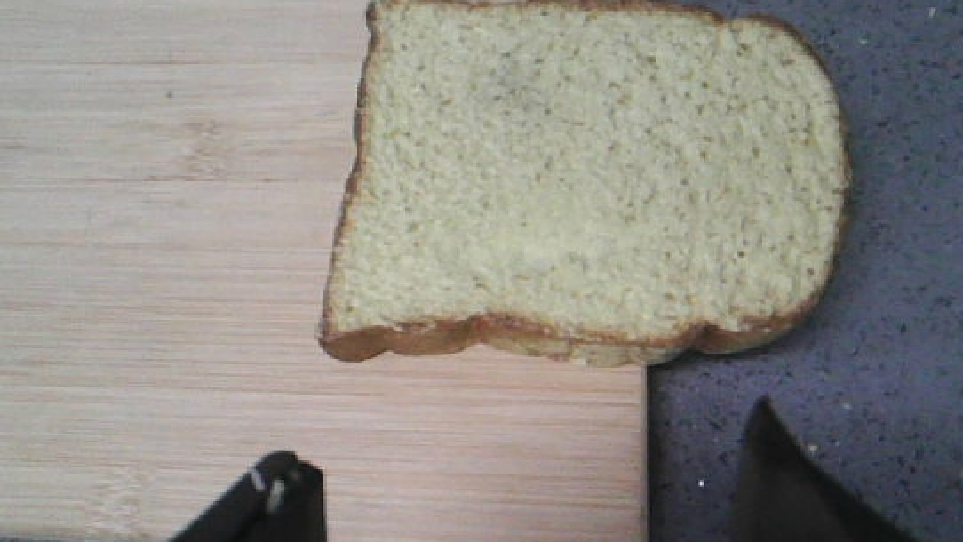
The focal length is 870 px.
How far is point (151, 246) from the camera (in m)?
0.271
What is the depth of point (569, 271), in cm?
23.4
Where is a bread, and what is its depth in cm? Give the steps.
Location: (601, 182)
Edges: (351, 177), (847, 185)
Apparent size = sqrt((847 - 351)**2 + (185 - 177)**2) = 496 px
Real size ~ 13.8 cm
Distance = focal length * real size / apparent size = 870 * 13.8 / 496 = 24.2 cm
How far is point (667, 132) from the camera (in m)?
0.247
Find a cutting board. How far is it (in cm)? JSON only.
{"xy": [153, 39], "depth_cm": 30.3}
